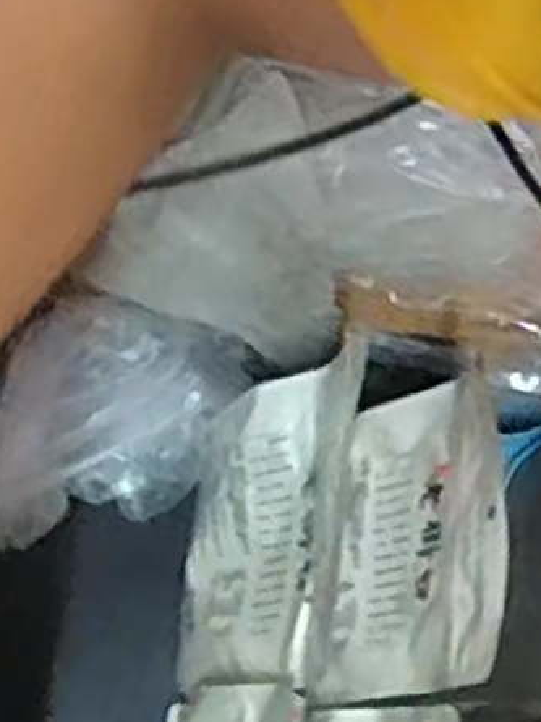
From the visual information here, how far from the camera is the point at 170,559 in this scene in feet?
2.951

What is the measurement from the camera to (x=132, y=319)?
0.724 m

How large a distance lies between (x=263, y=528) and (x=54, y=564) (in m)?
0.270

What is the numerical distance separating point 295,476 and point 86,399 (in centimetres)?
12.2

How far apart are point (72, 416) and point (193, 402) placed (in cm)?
8.0

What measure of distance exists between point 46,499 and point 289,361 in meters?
0.199

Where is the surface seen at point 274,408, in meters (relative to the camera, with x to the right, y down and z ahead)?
(0.002, 0.027, 0.664)

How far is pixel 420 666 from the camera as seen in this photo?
602 millimetres

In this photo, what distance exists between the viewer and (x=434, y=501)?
63.5 centimetres

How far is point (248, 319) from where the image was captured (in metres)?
0.740

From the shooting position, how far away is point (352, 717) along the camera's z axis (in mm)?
638

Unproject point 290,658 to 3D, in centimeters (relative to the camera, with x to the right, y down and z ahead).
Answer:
(1.0, 15.0, 60.0)

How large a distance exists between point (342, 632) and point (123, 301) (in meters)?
0.230

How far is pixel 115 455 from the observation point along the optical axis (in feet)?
2.273

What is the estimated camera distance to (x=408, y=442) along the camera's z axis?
68.1 centimetres

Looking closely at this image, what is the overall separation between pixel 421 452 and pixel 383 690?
0.131 meters

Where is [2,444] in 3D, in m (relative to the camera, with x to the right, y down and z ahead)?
(-0.139, 0.044, 0.638)

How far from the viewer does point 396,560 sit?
0.652 metres
